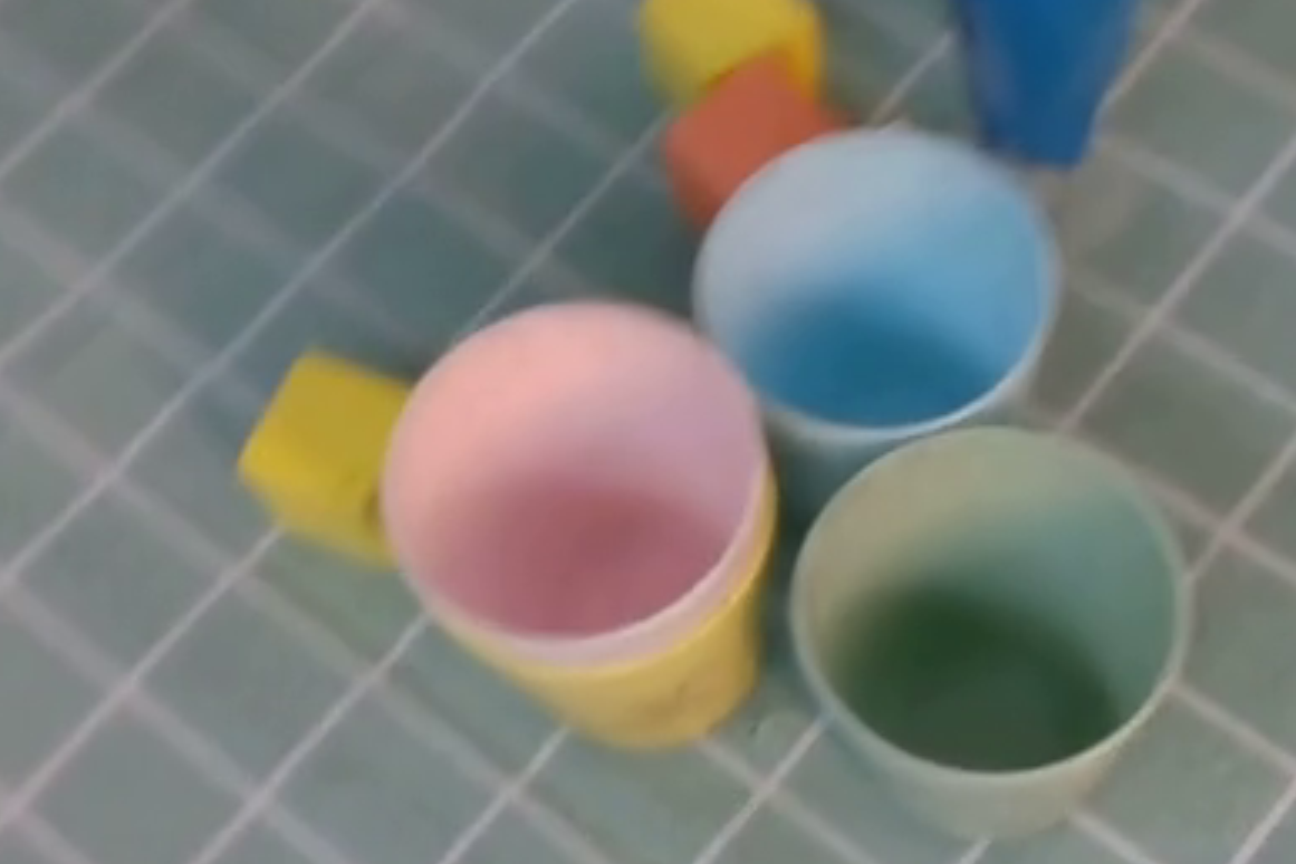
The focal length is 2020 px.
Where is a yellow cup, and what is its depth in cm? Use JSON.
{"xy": [581, 487], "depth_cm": 47.0}
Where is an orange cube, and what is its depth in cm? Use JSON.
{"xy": [758, 115], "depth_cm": 50.5}
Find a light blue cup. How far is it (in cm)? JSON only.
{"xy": [875, 282], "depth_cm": 48.4}
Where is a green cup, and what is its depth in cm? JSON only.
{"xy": [989, 587], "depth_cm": 46.7}
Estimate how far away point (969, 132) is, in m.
0.534
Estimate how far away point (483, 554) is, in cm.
44.5
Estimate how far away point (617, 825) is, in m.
0.465
